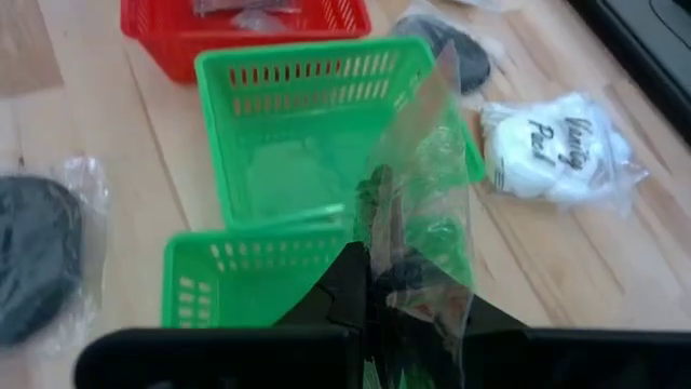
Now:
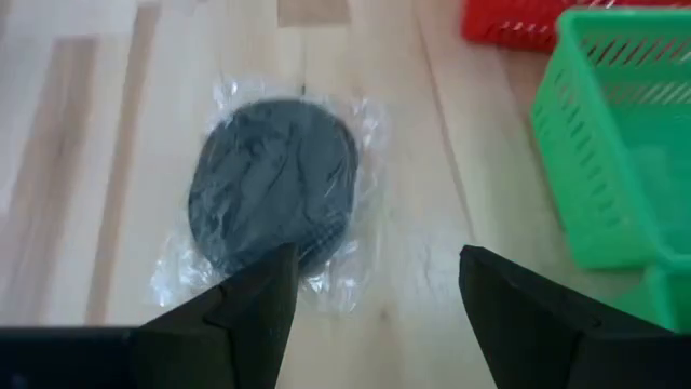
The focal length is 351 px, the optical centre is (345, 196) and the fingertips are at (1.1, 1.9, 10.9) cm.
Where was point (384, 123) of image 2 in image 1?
[99, 178]
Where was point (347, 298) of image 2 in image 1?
[81, 333]
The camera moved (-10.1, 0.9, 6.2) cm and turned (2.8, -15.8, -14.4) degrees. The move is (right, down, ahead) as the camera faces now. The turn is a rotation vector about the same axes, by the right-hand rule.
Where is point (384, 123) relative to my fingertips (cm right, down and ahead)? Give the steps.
In image 1: (99, 178)
Lens distortion: small
With the camera's turn undone = (99, 178) rotated by (-2.8, 15.8, 14.4) degrees = (231, 155)
Disparity in x = 231 - 384 = -153 px
Pixels from centre = 231 - 345 = -114 px
Depth = (focal length * move right - pixels from centre * move ahead) / disparity = (351 * (-10.1) - (-114) * 6.2) / (-153) = (-3545.1 - (-706.8)) / (-153) = -2838.3 / (-153) = 18.6 cm
Right of the camera = (x - centre x) * depth / focal length = (384 - 345) * 18.6 / 351 = 2.1 cm
Down from the camera = (y - centre y) * depth / focal length = (123 - 196) * 18.6 / 351 = -3.9 cm
Offset = (right, down, depth) - fingertips = (2.1, -3.9, 18.6) - (1.1, 1.9, 10.9) = (1.0, -5.8, 7.7) cm
Between the fingers? no
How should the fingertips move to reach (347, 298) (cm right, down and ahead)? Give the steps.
In image 1: (81, 333)
Lens distortion: small
With the camera's turn undone = (81, 333) rotated by (-2.8, 15.8, 14.4) degrees = (183, 281)
Disparity in x = 183 - 347 = -164 px
Pixels from centre = 183 - 345 = -162 px
Depth = (focal length * move right - pixels from centre * move ahead) / disparity = (351 * (-10.1) - (-162) * 6.2) / (-164) = (-3545.1 - (-1004.4)) / (-164) = -2540.7 / (-164) = 15.5 cm
Right of the camera = (x - centre x) * depth / focal length = (347 - 345) * 15.5 / 351 = 0.1 cm
Down from the camera = (y - centre y) * depth / focal length = (298 - 196) * 15.5 / 351 = 4.5 cm
Offset = (right, down, depth) - fingertips = (0.1, 4.5, 15.5) - (1.1, 1.9, 10.9) = (-1.0, 2.6, 4.6) cm
Between the fingers? no
